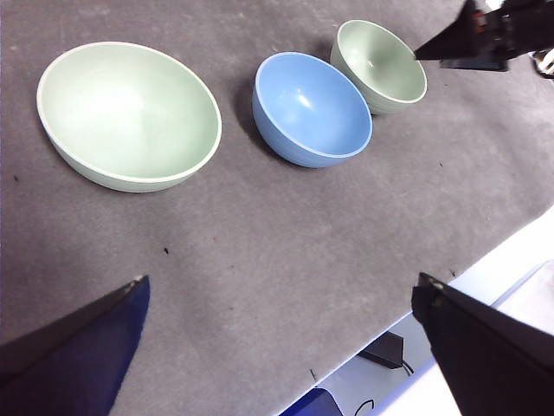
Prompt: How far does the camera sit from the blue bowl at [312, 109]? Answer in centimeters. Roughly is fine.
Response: About 47 cm

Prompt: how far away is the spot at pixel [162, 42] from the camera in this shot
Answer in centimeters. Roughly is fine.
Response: About 44 cm

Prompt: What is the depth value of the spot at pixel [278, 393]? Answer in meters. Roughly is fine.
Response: About 0.31 m

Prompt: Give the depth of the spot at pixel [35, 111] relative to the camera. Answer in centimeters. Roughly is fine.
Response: About 34 cm

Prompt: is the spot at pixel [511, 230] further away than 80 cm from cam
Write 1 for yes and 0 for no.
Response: 0

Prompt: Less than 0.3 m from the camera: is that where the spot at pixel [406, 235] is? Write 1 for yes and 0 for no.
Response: 0

